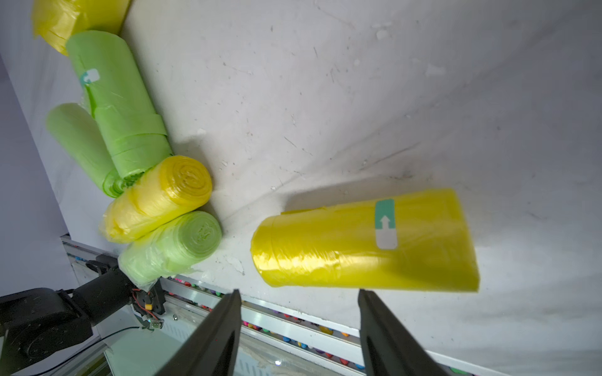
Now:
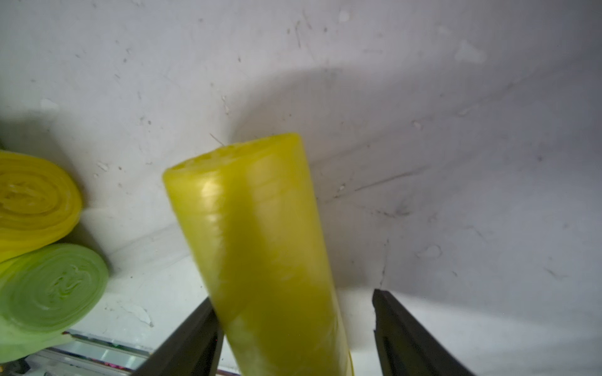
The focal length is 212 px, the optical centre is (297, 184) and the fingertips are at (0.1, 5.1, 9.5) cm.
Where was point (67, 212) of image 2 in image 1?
[207, 189]
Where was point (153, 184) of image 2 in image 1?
[251, 171]
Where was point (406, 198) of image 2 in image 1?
[408, 165]
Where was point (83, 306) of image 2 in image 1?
[211, 248]
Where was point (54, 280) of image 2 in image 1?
[199, 229]
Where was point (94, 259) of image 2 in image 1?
[215, 222]
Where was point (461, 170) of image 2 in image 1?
[443, 142]
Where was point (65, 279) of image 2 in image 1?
[203, 230]
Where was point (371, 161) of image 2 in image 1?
[382, 143]
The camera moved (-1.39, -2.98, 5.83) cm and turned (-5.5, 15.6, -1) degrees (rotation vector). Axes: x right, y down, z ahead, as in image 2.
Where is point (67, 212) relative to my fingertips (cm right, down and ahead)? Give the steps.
Match in image 1: (207, 189)
Lens distortion: small
Without the rotation = (207, 189) rotated by (5.5, -15.6, 1) degrees = (127, 165)
Shift in x = 127 − 67 = 60 px
Pixels from centre = 127 − 297 = -170 px
Depth = (focal length × move right − pixels from centre × move ahead) / shift = (212 × (-1.39) − (-170) × 5.83) / 60 = (-294.68 − (-991.1)) / 60 = 696.42 / 60 = 11.6 cm
Right of the camera = (x − centre x) × depth / focal length = (67 − 297) × 11.6 / 212 = -12.6 cm
Down from the camera = (y − centre y) × depth / focal length = (212 − 184) × 11.6 / 212 = 1.5 cm
Offset = (right, down, depth) − fingertips = (-12.6, 1.5, 11.6) − (0.1, 5.1, 9.5) = (-12.7, -3.6, 2.1) cm
Between the fingers? no
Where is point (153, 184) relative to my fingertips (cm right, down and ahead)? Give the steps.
Match in image 1: (251, 171)
Lens distortion: small
Without the rotation = (251, 171) rotated by (5.5, -15.6, 1) degrees = (184, 146)
Shift in y = 146 − 184 = -38 px
Pixels from centre = 146 − 184 = -38 px
Depth = (focal length × move down − pixels from centre × move ahead) / shift = (212 × (-2.98) − (-38) × 5.83) / (-38) = (-631.76 − (-221.54)) / (-38) = -410.22 / (-38) = 10.8 cm
Right of the camera = (x − centre x) × depth / focal length = (153 − 297) × 10.8 / 212 = -7.3 cm
Down from the camera = (y − centre y) × depth / focal length = (184 − 184) × 10.8 / 212 = 0.0 cm
Offset = (right, down, depth) − fingertips = (-7.3, 0.0, 10.8) − (0.1, 5.1, 9.5) = (-7.4, -5.1, 1.3) cm
Between the fingers? no
